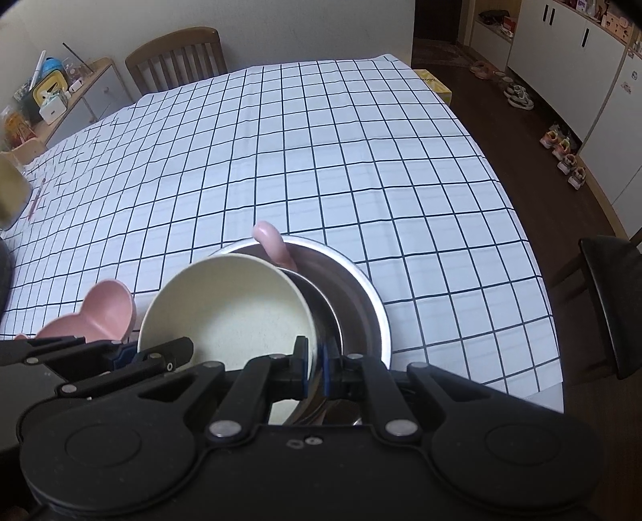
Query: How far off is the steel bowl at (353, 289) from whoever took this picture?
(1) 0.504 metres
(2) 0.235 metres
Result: (2) 0.235 metres
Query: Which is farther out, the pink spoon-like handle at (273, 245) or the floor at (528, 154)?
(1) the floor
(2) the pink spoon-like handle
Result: (1) the floor
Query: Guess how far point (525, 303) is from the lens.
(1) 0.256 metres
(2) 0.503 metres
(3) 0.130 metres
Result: (1) 0.256 metres
